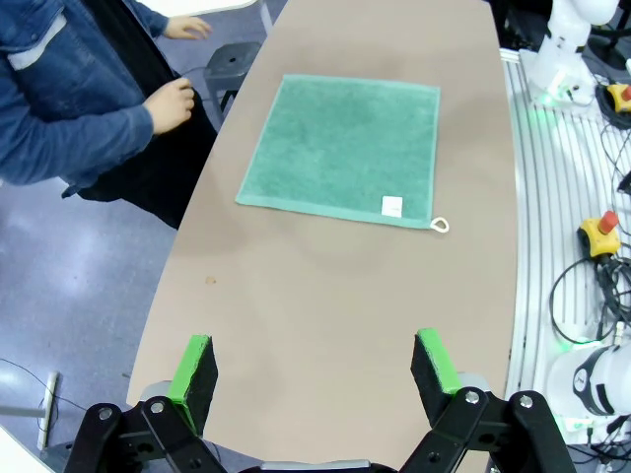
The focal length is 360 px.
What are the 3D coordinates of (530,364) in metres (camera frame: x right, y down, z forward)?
(0.416, 0.233, 0.573)

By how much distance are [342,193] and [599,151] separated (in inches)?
29.02

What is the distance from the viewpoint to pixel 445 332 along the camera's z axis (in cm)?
49.8

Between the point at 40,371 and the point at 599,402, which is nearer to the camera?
the point at 599,402

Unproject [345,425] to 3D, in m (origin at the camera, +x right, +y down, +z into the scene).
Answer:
(0.045, 0.262, 0.469)

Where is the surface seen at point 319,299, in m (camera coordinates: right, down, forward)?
(0.008, 0.087, 0.549)

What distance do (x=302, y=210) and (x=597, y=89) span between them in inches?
38.79

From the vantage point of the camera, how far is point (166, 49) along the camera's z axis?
7.894 feet

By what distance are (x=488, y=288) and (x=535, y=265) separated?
23.0 centimetres

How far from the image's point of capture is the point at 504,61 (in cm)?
86.8

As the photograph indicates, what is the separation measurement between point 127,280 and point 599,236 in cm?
189.6

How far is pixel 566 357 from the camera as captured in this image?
20.92 inches

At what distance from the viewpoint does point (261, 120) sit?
71.4 cm

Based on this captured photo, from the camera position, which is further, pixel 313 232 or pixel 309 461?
pixel 313 232

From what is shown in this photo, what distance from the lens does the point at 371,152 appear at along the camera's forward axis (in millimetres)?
638

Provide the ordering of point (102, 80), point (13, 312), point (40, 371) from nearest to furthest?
point (102, 80), point (40, 371), point (13, 312)

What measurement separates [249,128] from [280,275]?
33.0 centimetres

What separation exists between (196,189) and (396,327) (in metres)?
0.45

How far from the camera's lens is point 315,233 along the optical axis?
59.3 cm

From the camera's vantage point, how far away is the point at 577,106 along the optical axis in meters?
0.75

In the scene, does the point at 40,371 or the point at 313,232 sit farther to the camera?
the point at 40,371

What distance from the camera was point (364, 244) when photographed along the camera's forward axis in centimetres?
57.2

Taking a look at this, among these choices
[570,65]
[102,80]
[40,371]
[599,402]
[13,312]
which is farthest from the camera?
[13,312]
